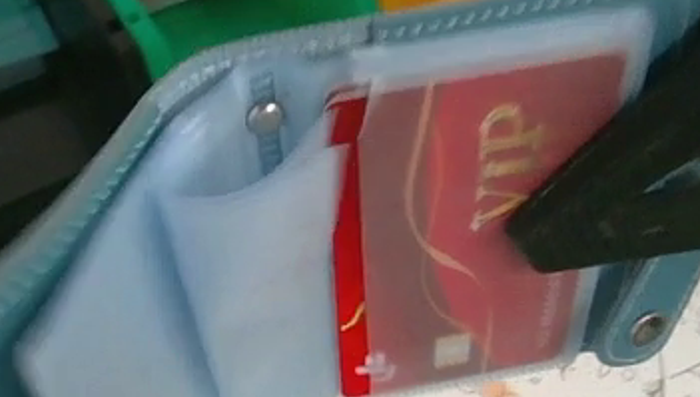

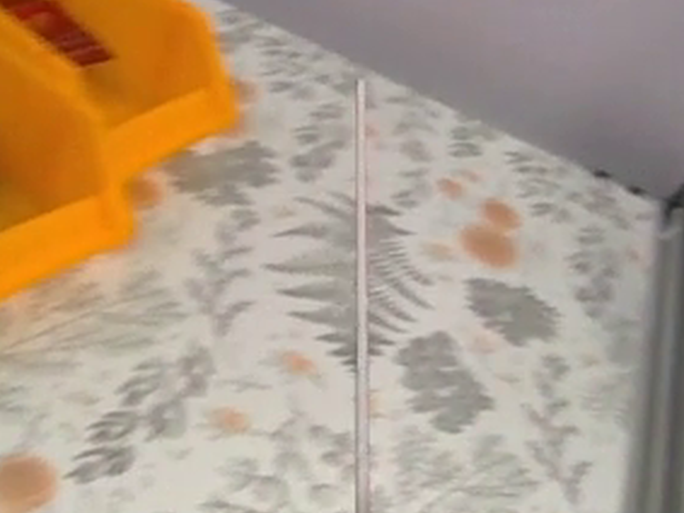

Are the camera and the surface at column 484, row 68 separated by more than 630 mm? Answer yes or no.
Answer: Yes.
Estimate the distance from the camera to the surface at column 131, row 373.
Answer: 511 mm.
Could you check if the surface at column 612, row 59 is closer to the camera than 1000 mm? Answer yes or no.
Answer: Yes.
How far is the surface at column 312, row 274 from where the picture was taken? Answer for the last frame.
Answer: 611 mm.
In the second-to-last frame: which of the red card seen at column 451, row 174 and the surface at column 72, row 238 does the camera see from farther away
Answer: The red card seen at column 451, row 174.
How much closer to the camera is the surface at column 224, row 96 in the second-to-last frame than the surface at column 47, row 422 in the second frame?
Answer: 328 mm.
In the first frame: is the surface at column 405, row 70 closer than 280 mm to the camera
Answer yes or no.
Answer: Yes.
